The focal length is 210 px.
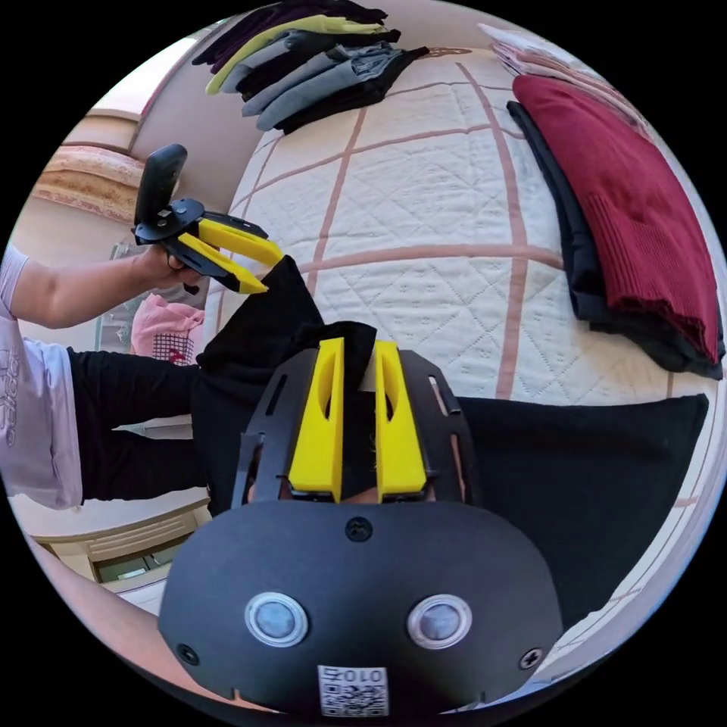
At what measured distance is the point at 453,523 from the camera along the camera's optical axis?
4.6 cm

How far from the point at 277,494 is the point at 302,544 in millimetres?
20

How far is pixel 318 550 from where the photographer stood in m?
0.042

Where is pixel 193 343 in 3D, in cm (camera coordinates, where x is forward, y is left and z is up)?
(62.1, 61.9, 10.2)

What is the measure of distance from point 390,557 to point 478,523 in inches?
1.02

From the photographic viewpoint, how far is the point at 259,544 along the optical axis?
0.135 ft

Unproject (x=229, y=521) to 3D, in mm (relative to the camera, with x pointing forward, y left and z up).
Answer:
(44, 38, -42)

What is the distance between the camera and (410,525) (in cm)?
4.7

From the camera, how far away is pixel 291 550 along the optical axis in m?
0.041

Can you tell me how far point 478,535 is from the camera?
0.043m

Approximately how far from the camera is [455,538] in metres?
0.043

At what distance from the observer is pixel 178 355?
0.622m

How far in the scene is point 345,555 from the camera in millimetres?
41

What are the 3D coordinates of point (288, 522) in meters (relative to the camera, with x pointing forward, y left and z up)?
(0.046, 0.020, -0.040)
